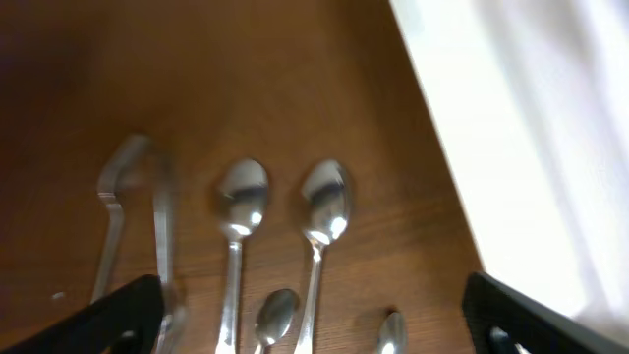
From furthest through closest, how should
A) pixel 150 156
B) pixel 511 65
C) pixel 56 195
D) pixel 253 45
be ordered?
pixel 56 195
pixel 150 156
pixel 253 45
pixel 511 65

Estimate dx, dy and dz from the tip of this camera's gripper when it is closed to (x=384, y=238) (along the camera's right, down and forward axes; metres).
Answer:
(0.054, 0.013, 0.152)

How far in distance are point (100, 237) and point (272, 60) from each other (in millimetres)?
233

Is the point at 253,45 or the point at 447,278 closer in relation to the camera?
the point at 447,278

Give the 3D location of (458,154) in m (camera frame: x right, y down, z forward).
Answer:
(0.104, -0.017, 0.232)

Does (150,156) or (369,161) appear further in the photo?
(150,156)

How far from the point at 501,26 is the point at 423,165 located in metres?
0.112

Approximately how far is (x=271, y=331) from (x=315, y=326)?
38mm

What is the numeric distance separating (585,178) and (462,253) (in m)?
0.096

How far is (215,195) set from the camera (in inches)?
10.85

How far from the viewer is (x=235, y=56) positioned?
0.878 ft

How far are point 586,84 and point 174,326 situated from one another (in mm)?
378

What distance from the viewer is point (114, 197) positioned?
0.298m

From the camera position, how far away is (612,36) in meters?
0.211

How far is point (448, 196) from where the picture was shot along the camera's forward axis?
0.236 meters

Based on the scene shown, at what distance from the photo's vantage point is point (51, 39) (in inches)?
12.05

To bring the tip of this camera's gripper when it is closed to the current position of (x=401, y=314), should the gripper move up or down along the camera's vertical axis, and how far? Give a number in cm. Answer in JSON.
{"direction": "down", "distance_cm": 7.2}

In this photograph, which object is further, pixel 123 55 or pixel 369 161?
pixel 123 55

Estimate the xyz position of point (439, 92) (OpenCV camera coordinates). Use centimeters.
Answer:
(9.1, -6.2, 23.4)

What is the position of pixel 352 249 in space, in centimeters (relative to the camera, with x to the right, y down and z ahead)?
(2.9, 5.6, 25.3)

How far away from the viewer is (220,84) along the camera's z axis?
0.271 meters

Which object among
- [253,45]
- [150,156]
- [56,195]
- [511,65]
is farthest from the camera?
[56,195]

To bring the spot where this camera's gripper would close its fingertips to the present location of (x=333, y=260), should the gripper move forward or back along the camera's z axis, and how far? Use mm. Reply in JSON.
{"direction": "forward", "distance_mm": 161}

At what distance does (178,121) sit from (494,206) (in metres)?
0.266

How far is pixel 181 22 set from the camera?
0.909ft

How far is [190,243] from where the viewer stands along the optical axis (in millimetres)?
283

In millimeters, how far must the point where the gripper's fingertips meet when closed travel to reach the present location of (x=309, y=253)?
167
